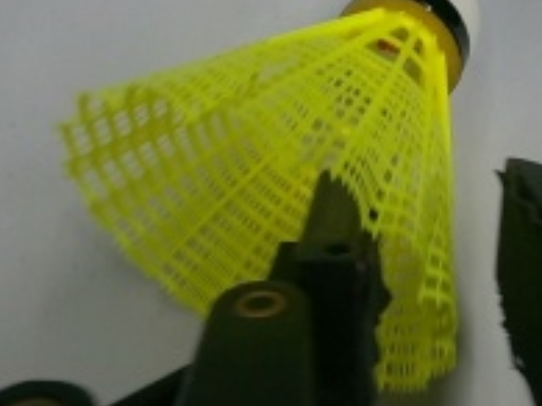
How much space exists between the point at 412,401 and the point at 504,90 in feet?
0.243

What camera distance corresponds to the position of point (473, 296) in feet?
0.396

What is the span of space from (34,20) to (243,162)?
0.221ft

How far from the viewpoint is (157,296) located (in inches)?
4.91

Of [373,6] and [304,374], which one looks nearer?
[304,374]

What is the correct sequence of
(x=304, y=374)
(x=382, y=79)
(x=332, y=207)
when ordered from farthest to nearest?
(x=382, y=79)
(x=332, y=207)
(x=304, y=374)

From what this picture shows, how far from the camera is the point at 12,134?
138mm

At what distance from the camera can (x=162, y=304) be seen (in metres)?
0.124

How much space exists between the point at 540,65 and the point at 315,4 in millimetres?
57

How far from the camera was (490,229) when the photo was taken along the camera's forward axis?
12.5 cm

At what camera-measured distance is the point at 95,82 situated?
0.464 ft

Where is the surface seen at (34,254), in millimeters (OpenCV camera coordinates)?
(-45, 10, 129)

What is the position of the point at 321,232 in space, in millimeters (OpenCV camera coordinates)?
(7, 4, 77)

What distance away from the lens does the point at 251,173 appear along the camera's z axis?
0.361 ft

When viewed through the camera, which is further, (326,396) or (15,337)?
(15,337)

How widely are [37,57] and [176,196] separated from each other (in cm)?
5.1

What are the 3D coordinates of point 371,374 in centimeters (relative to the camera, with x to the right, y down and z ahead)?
(1.3, 2.1, 7.5)

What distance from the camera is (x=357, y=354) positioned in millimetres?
73

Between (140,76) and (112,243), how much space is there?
0.126ft

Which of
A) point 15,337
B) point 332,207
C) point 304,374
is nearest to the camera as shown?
point 304,374

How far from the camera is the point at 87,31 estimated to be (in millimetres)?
146

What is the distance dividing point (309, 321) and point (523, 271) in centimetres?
3.3
